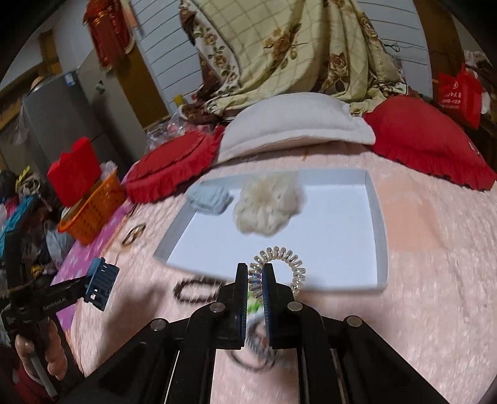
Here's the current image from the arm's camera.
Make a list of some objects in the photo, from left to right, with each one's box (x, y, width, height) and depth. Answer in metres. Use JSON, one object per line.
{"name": "orange plastic basket", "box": [58, 171, 68, 75], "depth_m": 0.469}
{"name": "red ruffled pillow", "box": [125, 126, 100, 77], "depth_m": 0.450}
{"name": "white shallow box", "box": [154, 169, 234, 122], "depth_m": 0.244}
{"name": "dark beaded bracelet", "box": [173, 277, 52, 27], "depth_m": 0.262}
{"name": "light blue folded cloth", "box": [185, 183, 48, 32], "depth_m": 0.340}
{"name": "white pillow", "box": [217, 93, 159, 70], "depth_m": 0.375}
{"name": "cream fluffy scrunchie", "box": [233, 173, 69, 63], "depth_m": 0.281}

